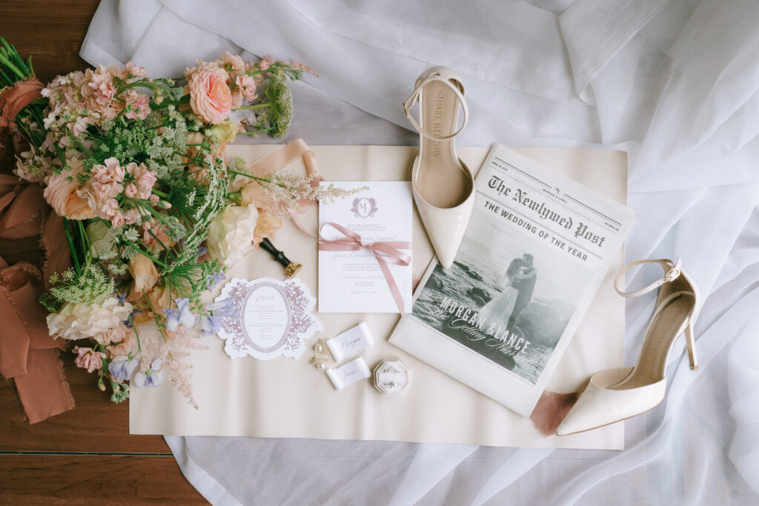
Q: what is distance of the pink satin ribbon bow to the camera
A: Approximately 752 mm.
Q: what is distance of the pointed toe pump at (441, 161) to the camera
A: Approximately 753 mm.
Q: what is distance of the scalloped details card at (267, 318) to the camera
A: Approximately 757 mm.
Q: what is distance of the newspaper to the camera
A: Approximately 749 mm.
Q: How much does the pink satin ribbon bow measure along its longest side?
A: Approximately 125 mm.
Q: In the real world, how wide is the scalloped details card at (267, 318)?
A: Approximately 123 mm.
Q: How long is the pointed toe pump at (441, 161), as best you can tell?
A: Approximately 264 mm.
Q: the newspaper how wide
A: Approximately 183 mm.
